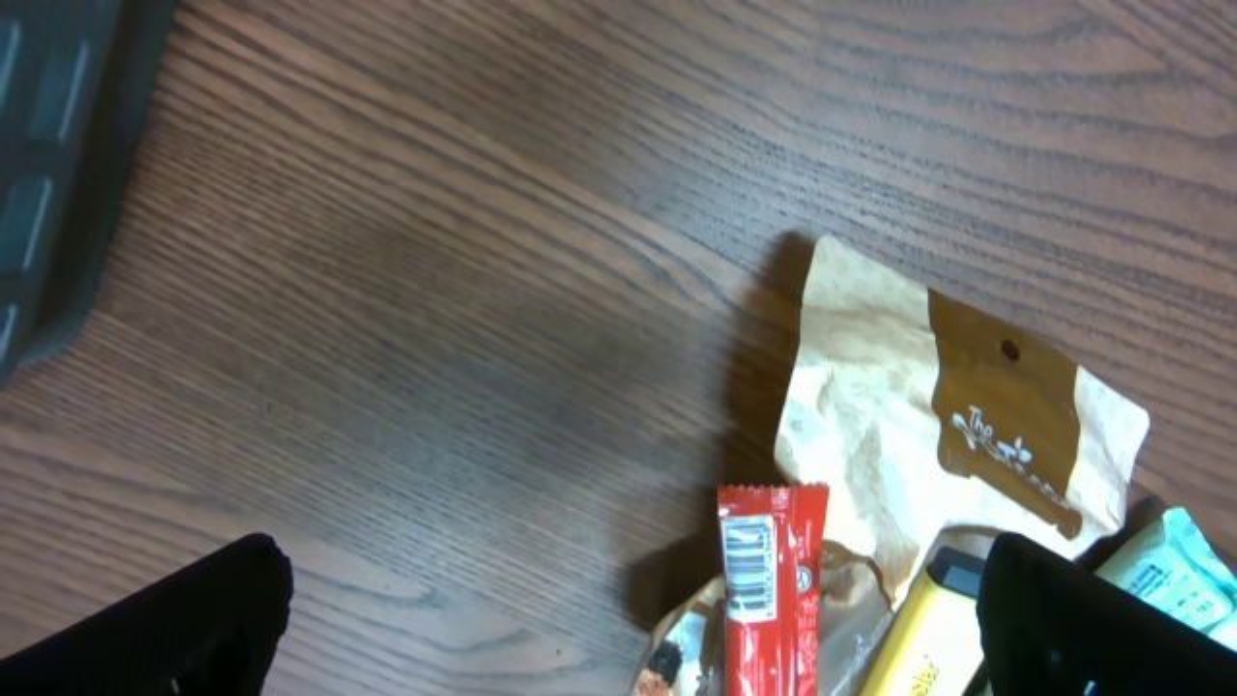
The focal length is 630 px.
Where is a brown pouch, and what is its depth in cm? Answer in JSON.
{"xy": [955, 428], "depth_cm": 18.4}
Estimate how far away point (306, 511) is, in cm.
23.2
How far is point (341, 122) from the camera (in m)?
0.202
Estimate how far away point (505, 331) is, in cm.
21.9
